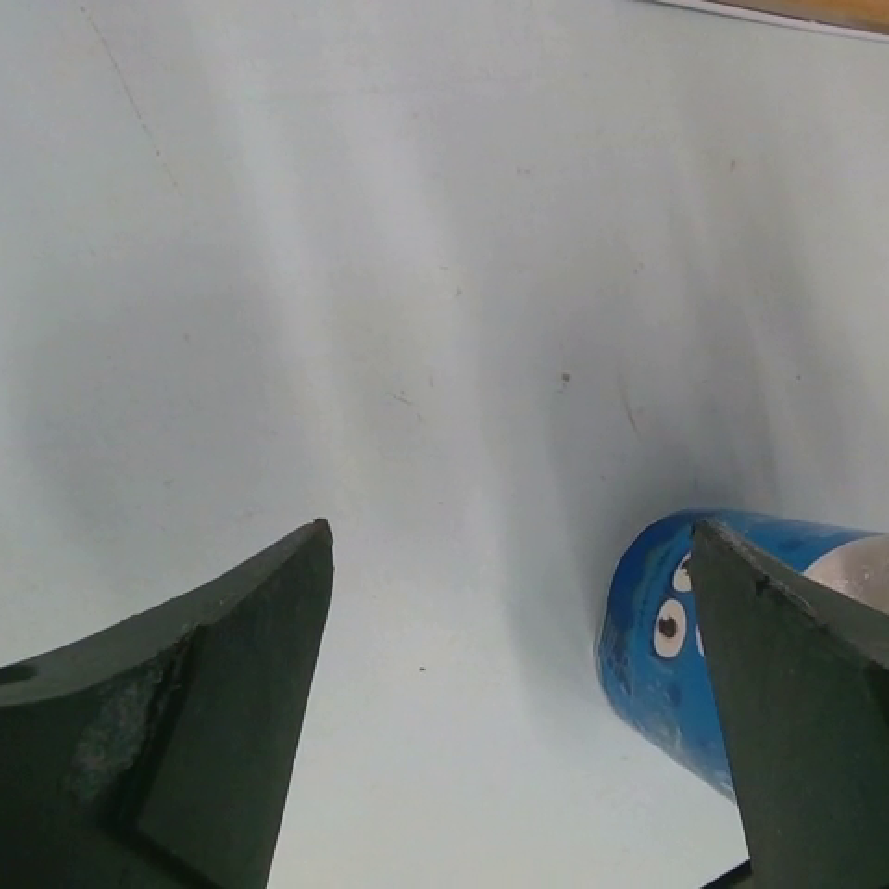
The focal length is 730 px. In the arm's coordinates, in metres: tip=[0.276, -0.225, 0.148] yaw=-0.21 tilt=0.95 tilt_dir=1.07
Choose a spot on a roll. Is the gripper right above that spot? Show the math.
Roll: pixel (660, 630)
Going straight down, the gripper lands at: (379, 503)
Offset right in the image ≈ 0.100 m
Offset up in the image ≈ -0.050 m
Image right, in the arm's axes = (cos(yaw), sin(yaw)) = (cos(-0.21), sin(-0.21)) = (0.978, -0.208)
Image up, in the arm's axes = (-sin(yaw), cos(yaw)) = (0.208, 0.978)
Move = offset right · image right + offset up · image up = 0.100 · (0.978, -0.208) + (-0.050) · (0.208, 0.978) = (0.087, -0.070) m
Goal = tip + move = (0.276, -0.225) + (0.087, -0.070) = (0.363, -0.295) m
Distance to move = √(0.087² + (-0.070)²) = 0.112 m
Lined up (within 0.02 m)? 0.112 ≥ 0.02, so no
